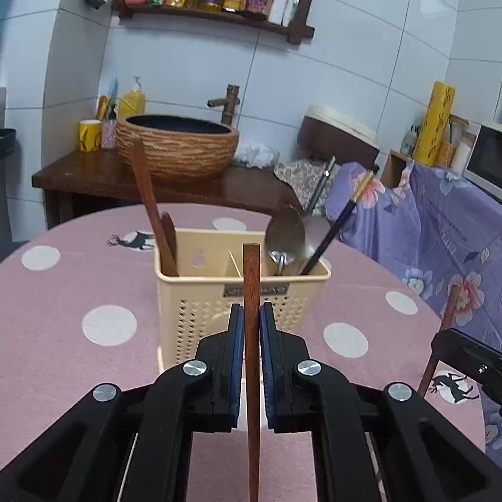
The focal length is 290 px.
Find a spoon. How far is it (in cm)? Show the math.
Location: (284, 234)
Edges: (284, 206), (284, 267)
Apparent span = 267 − 206 = 61 px
True span ≈ 5.6 cm
Distance from the camera = focal length × true span ÷ apparent span = 290 × 5.6 ÷ 61 = 26.6 cm
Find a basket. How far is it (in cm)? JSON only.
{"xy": [197, 299], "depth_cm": 20.8}
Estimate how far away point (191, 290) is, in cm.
20.1
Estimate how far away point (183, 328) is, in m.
0.22
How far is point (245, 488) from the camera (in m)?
0.19
